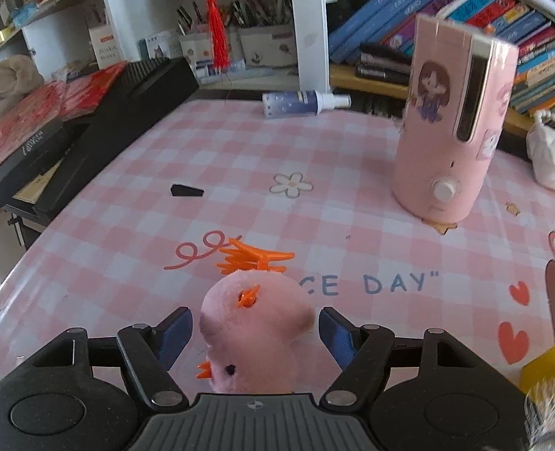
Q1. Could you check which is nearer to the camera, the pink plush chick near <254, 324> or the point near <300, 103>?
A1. pink plush chick

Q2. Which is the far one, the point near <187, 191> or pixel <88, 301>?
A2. point near <187, 191>

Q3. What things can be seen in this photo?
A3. A pink plush toy with orange feet, a pink cylindrical object, a small capped tube, a black object, books and a patterned cloth are in view, with black gripper fingers at the bottom.

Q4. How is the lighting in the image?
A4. The scene is evenly lit with soft light, and most objects are clear enough to make out.

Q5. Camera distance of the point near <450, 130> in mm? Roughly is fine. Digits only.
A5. 172

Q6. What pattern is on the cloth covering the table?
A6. Butterflies and small flowers

